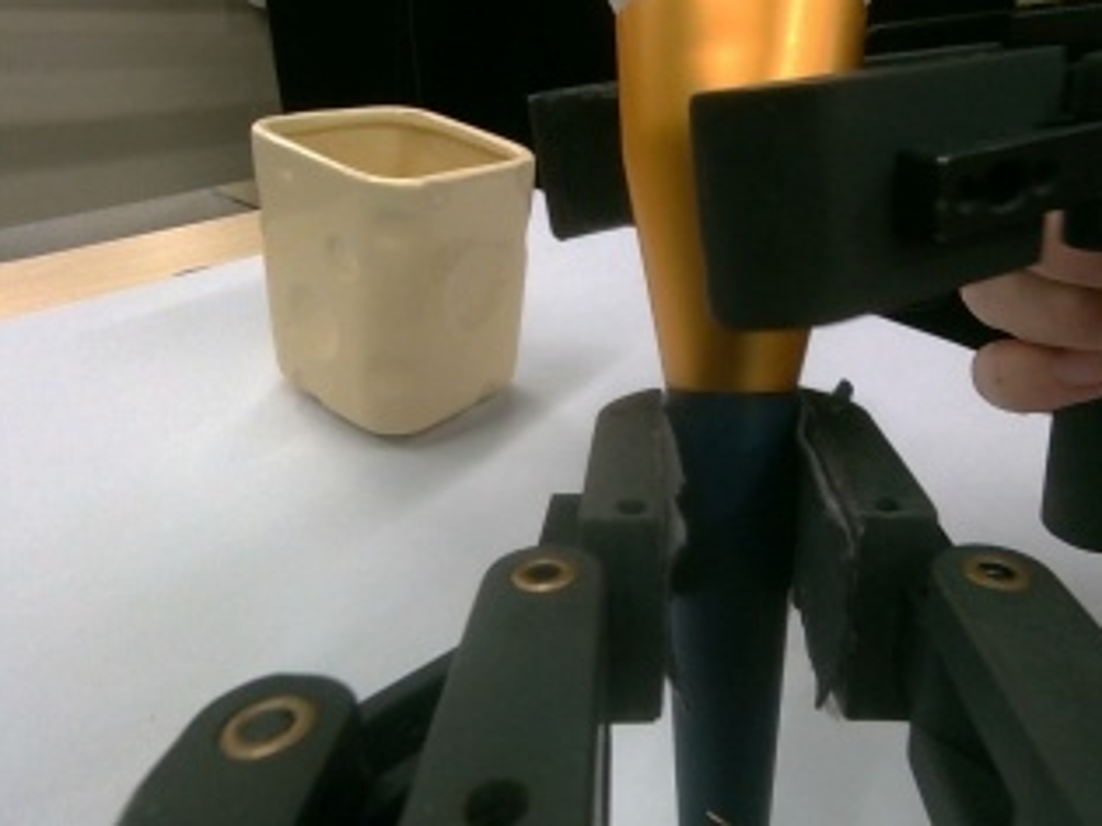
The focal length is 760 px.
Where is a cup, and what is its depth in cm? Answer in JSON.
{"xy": [393, 187], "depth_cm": 24.7}
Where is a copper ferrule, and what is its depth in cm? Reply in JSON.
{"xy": [708, 36], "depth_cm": 7.2}
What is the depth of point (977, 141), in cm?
7.7
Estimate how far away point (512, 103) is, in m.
1.149
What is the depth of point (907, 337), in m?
0.485
